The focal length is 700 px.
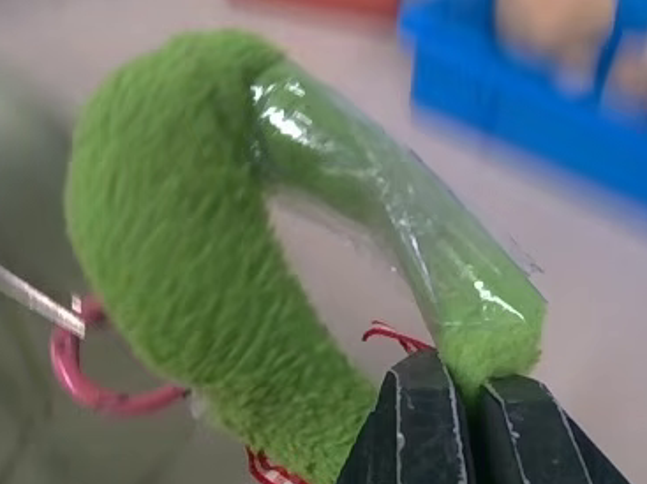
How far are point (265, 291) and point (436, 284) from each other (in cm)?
2.5

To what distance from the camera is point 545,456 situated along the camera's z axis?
0.216 feet

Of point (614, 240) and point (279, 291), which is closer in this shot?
point (279, 291)

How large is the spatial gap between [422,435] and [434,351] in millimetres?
30

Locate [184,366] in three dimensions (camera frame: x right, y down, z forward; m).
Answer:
(-0.020, 0.019, 0.104)

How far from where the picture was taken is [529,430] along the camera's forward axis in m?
0.070

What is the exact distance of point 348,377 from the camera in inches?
4.20

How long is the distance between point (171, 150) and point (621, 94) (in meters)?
0.381

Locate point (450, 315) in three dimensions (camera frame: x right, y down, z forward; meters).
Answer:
(0.018, 0.010, 0.094)

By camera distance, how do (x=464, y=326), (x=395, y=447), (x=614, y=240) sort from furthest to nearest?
(x=614, y=240), (x=464, y=326), (x=395, y=447)

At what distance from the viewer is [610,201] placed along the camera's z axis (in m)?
0.371

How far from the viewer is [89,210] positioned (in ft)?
0.327

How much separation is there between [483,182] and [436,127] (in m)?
0.047

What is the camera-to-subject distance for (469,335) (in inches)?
3.60

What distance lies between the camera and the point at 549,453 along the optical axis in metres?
0.066

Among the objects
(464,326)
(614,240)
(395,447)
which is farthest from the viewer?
(614,240)

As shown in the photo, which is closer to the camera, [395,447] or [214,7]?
[395,447]

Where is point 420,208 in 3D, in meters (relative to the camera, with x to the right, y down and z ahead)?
(0.014, -0.005, 0.100)

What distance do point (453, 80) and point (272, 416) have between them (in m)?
0.304

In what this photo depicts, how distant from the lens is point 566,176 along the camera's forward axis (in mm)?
377

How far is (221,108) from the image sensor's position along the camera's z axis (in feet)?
0.328

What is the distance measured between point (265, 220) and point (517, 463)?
54 millimetres

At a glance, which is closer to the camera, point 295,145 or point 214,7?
point 295,145
